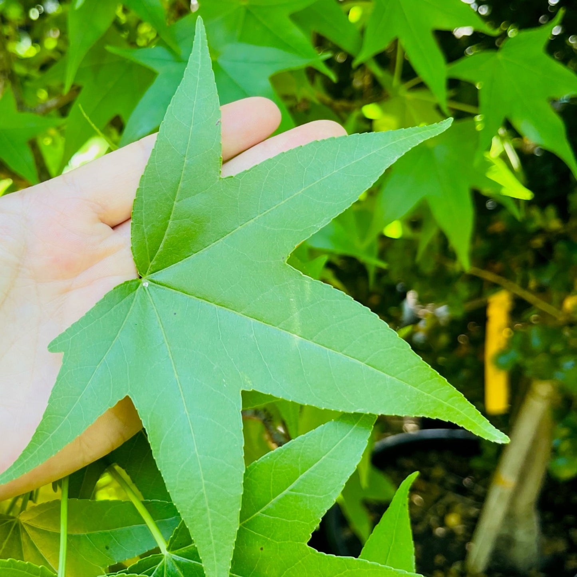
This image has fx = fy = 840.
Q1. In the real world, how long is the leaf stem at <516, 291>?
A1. 3.2 in.

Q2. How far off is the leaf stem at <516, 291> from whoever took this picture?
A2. 26.3 in.

